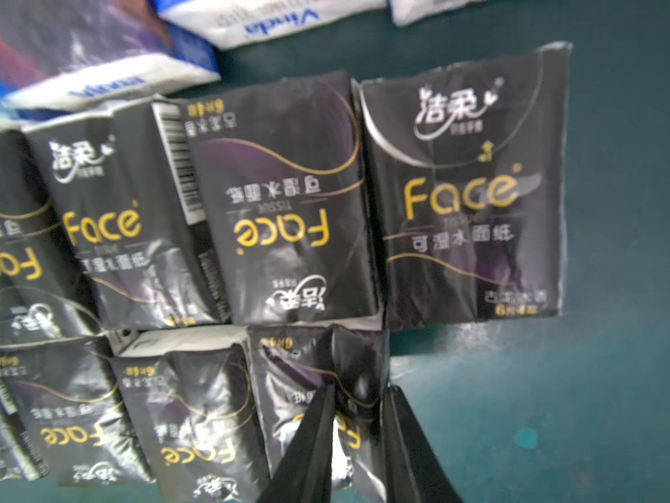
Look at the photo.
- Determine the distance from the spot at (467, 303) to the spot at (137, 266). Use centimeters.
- approx 9.6 centimeters
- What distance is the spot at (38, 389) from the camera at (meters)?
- Close to 0.111 meters.
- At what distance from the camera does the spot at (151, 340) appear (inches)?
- Somewhere near 4.3 inches.
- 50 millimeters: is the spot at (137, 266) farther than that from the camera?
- Yes
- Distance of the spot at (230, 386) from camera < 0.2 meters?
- Yes
